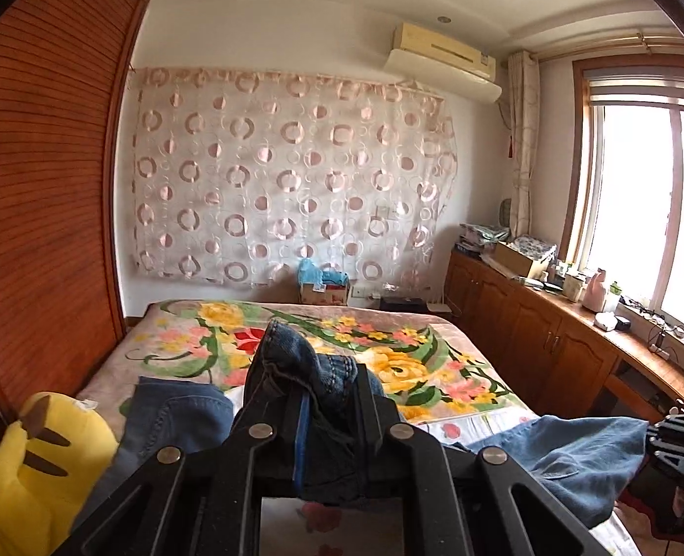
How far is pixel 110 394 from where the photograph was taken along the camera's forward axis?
56.0cm

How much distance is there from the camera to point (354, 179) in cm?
182.0

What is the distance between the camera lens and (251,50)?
4.634ft

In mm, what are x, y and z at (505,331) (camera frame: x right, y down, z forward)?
(941, 288, 1544)

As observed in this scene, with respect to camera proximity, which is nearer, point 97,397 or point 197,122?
point 97,397

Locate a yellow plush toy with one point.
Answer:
(40, 465)

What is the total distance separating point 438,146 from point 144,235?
197.9cm

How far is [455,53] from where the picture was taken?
4.793 ft

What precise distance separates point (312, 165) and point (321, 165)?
0.166ft

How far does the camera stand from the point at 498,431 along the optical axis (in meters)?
0.394

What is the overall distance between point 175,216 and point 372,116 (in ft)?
4.453

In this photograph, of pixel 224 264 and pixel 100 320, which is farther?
pixel 224 264

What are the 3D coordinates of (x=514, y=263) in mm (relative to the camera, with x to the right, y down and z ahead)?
(1013, -101, 1580)

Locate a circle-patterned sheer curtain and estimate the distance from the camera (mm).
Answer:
(290, 185), 1758 mm

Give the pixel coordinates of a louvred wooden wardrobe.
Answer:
(40,205)

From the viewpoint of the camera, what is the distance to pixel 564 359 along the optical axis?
3.674ft

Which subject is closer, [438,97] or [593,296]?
[593,296]

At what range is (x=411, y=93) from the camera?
1.682m

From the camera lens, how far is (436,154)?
1.842m

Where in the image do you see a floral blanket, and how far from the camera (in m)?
(388, 348), 1.123 m

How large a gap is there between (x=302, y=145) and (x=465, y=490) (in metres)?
1.856
